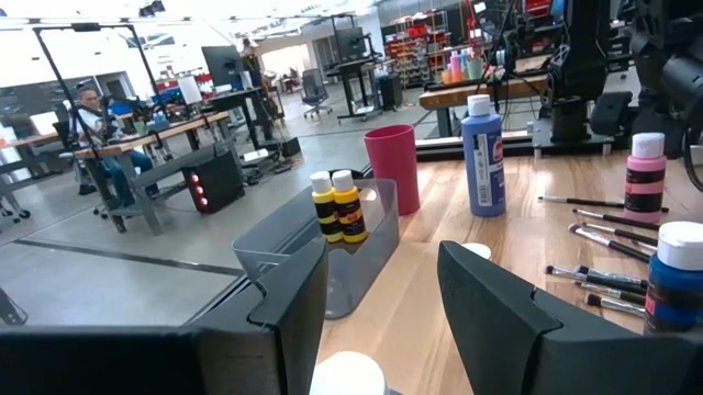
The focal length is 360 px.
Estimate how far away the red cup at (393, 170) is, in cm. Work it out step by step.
Real span ≈ 6.5 cm
Endpoints: (374, 172), (416, 168)
Span in pixels = √((416 - 374)² + (172 - 168)²) = 42 px
Distance from the camera = focal length · real span / span in pixels = 360 · 6.5 / 42 = 55.7 cm
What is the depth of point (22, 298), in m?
2.531
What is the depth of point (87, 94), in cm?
293.9
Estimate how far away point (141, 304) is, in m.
2.136
